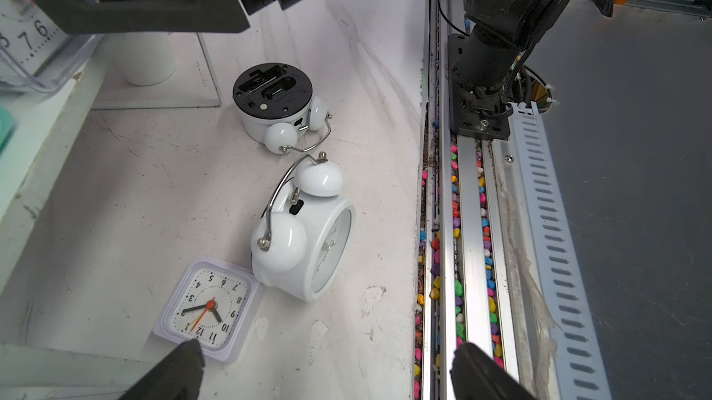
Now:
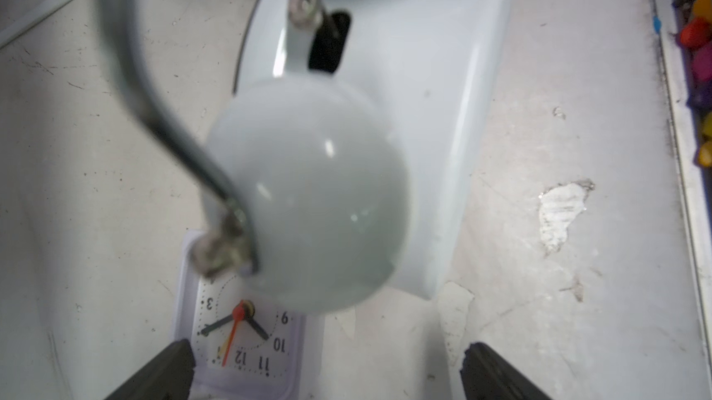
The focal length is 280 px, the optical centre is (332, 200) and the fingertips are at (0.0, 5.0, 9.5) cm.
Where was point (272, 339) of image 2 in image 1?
[222, 324]
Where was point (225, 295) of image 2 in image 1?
[203, 295]
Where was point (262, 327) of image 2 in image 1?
[220, 315]
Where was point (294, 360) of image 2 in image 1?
[231, 336]
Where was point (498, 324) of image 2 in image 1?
[335, 345]
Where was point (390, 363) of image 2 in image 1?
[278, 359]
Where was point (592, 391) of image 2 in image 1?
[367, 384]
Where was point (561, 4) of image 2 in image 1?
[389, 214]
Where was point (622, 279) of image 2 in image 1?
[388, 333]
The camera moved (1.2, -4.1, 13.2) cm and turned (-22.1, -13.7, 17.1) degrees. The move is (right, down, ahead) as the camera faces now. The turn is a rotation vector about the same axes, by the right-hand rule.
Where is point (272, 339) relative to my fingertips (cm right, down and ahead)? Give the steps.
Same point in image 1: (222, 324)
Lens distortion: small
Without the rotation = (222, 324) rotated by (22.1, 13.7, -17.1) degrees = (320, 220)
Shift in y = 220 − 339 = -119 px
Pixels from centre = 220 − 200 = 20 px
Depth = (focal length × move down − pixels from centre × move ahead) ÷ shift = (280 × (-4.1) − 20 × 13.2) ÷ (-119) = (-1148 − 264) ÷ (-119) = -1412 ÷ (-119) = 11.9 cm
Right of the camera ≈ -2.5 cm
Down from the camera ≈ 5.5 cm
Offset = (right, down, depth) − fingertips = (-2.5, 5.5, 11.9) − (0.0, 5.0, 9.5) = (-2.5, 0.5, 2.4) cm
Between the fingers? no
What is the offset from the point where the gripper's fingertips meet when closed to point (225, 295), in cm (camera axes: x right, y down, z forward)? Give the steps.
Same point in image 1: (203, 295)
Lens distortion: small
Without the rotation = (203, 295) rotated by (22.1, 13.7, -17.1) degrees = (297, 202)
Shift in y = 202 − 295 = -93 px
Pixels from centre = 202 − 200 = 2 px
Depth = (focal length × move down − pixels from centre × move ahead) ÷ shift = (280 × (-4.1) − 2 × 13.2) ÷ (-93) = (-1148 − 26.4) ÷ (-93) = -1174.4 ÷ (-93) = 12.6 cm
Right of the camera ≈ -4.8 cm
Down from the camera ≈ 4.1 cm
Offset = (right, down, depth) − fingertips = (-4.8, 4.1, 12.6) − (0.0, 5.0, 9.5) = (-4.8, -0.9, 3.1) cm
Between the fingers? no
